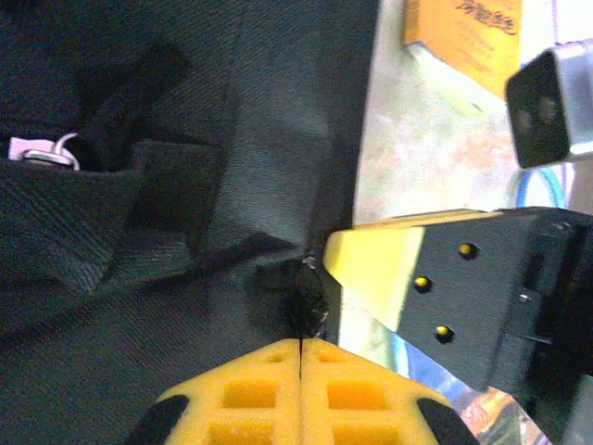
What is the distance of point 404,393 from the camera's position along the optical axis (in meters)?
0.07

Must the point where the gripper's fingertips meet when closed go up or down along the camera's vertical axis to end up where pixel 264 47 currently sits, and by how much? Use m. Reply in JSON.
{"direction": "up", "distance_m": 0.091}

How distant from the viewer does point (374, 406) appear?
2.75 inches

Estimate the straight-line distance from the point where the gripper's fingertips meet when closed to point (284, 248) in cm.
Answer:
5.0

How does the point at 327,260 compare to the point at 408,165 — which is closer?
the point at 327,260

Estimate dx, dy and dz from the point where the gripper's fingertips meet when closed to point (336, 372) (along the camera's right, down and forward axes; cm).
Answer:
(0.7, 0.0, -2.2)

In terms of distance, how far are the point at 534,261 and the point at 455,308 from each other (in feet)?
0.11

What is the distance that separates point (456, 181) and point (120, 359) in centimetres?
28.1

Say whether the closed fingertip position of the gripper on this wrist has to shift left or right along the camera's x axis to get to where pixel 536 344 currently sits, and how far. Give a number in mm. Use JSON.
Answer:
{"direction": "right", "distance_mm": 79}

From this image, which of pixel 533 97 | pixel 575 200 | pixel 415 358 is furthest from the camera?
pixel 575 200

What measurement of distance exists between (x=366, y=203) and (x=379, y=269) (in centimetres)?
11.1

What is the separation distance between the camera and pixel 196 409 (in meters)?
0.06

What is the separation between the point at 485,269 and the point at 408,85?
187mm

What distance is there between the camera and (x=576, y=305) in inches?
4.46

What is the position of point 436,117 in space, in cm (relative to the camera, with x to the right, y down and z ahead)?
(11.1, -8.3, 28.6)

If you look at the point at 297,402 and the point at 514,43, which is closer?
the point at 297,402

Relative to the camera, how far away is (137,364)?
0.12 metres

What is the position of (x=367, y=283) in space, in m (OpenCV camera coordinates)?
(0.025, 0.022, 0.129)

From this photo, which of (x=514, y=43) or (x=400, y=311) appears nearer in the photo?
(x=400, y=311)

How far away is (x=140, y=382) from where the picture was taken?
11.8cm

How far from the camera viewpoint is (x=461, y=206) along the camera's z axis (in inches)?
12.29

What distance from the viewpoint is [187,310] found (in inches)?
5.03

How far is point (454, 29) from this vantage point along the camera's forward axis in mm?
277

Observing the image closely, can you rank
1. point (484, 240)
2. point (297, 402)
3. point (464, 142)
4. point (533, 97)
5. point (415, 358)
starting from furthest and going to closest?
point (464, 142) → point (415, 358) → point (533, 97) → point (484, 240) → point (297, 402)

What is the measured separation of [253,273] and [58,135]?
0.252ft

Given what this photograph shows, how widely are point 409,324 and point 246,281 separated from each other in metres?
0.06

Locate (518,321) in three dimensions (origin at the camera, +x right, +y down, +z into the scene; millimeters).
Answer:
(73, 32, 118)
